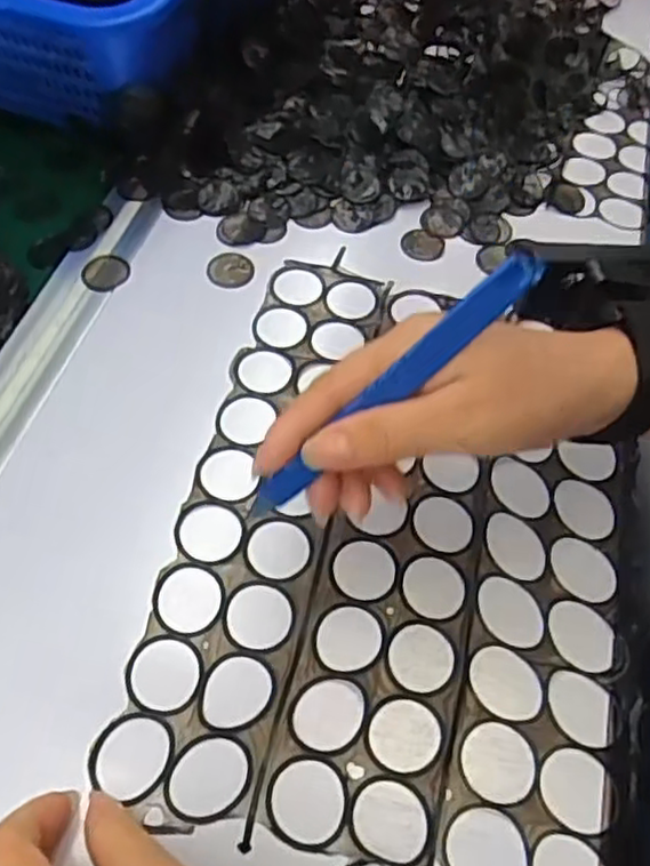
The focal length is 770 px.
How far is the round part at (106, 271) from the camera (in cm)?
45.8
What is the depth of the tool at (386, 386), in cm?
29.2
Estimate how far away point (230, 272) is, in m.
0.463
